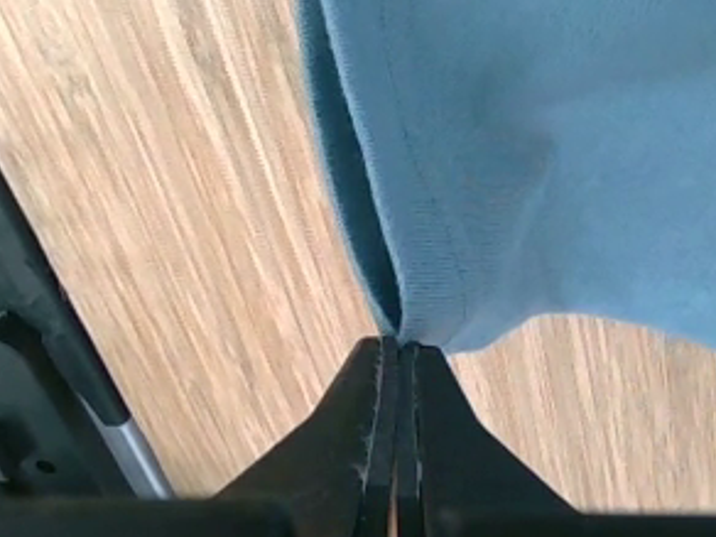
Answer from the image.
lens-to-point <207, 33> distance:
20.1 centimeters
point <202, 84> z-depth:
20.9 centimeters
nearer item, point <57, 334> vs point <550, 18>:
point <550, 18>
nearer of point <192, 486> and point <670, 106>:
point <670, 106>
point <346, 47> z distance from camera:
17.7 centimeters
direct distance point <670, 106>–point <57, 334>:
17.5 centimeters
